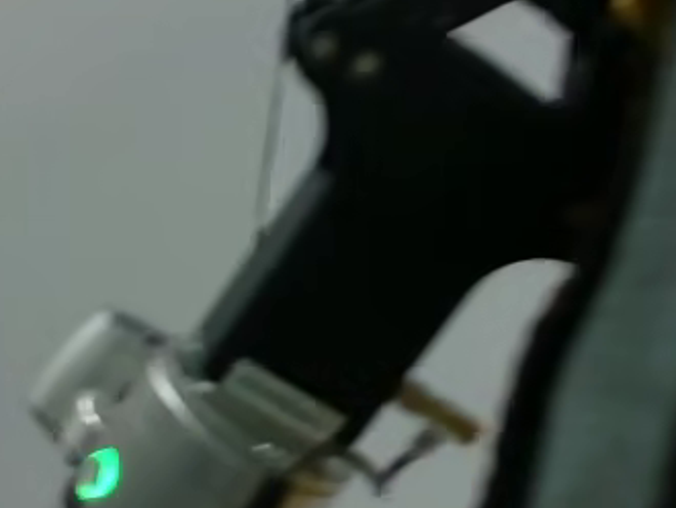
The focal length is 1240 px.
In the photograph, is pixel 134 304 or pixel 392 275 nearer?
pixel 392 275

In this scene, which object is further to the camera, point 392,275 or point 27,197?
point 27,197

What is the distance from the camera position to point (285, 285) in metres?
0.29

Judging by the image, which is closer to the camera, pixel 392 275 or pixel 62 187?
pixel 392 275

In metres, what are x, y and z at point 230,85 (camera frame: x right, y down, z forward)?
(-0.064, -0.100, 0.744)

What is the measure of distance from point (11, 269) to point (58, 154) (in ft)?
0.24

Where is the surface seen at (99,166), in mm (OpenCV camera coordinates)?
(-140, -51, 725)

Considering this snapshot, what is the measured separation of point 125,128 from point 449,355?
235 millimetres

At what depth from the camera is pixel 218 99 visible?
74.2cm

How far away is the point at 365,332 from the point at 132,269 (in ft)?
1.46

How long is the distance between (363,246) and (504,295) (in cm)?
47.4

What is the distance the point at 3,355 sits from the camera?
702mm

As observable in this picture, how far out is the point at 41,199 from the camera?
0.72 m

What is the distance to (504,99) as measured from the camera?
29.2cm

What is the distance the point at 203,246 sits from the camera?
729 millimetres

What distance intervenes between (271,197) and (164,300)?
8.8 centimetres

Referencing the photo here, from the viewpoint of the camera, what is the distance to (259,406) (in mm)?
290

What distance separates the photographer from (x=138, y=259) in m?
0.72

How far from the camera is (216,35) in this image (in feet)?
2.45

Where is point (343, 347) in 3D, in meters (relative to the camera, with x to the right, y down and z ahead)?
(0.001, 0.022, 0.292)

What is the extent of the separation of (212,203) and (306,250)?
0.45 metres
